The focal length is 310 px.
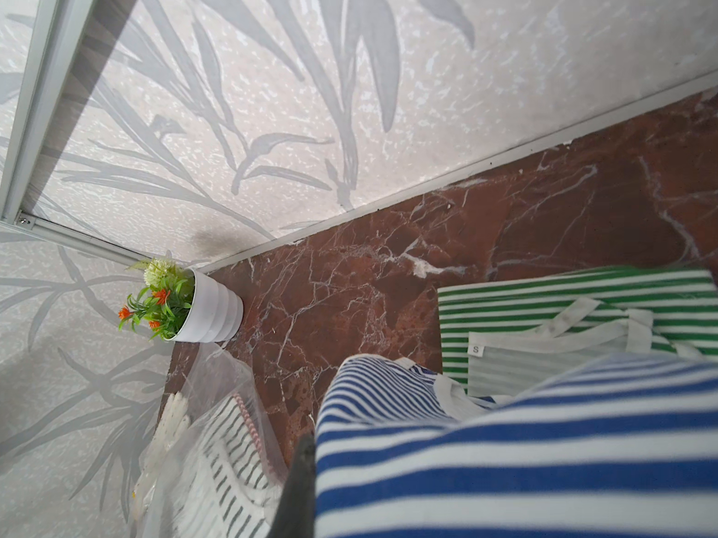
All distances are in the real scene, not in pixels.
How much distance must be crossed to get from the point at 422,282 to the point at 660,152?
0.754 ft

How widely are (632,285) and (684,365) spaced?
242mm

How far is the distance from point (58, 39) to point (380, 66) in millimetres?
293

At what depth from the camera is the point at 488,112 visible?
0.361 meters

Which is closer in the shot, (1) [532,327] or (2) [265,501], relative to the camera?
(1) [532,327]

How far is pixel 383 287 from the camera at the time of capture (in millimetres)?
426

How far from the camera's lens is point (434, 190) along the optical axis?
1.395ft

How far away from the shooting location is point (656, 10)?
27.9 cm

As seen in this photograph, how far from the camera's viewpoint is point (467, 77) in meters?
0.327

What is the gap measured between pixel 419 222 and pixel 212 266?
565mm

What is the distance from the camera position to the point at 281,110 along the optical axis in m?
0.362

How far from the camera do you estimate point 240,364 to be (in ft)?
1.805

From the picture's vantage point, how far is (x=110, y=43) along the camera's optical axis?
284mm

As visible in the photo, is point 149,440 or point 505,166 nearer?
point 505,166

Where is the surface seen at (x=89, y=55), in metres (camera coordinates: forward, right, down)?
(0.293, -0.284, -0.211)

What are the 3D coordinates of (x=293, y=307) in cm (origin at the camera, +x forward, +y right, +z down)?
(51.6, -11.3, 6.1)

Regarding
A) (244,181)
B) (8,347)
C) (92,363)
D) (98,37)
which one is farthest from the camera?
(92,363)

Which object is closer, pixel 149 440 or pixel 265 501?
pixel 265 501

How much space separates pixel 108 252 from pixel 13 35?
534 mm

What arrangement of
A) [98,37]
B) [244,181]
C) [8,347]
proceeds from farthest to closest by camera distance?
1. [8,347]
2. [244,181]
3. [98,37]

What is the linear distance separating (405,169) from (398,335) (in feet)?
0.696

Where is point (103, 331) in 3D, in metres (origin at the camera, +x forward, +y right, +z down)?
(0.680, -0.622, 0.142)

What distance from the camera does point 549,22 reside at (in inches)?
11.18
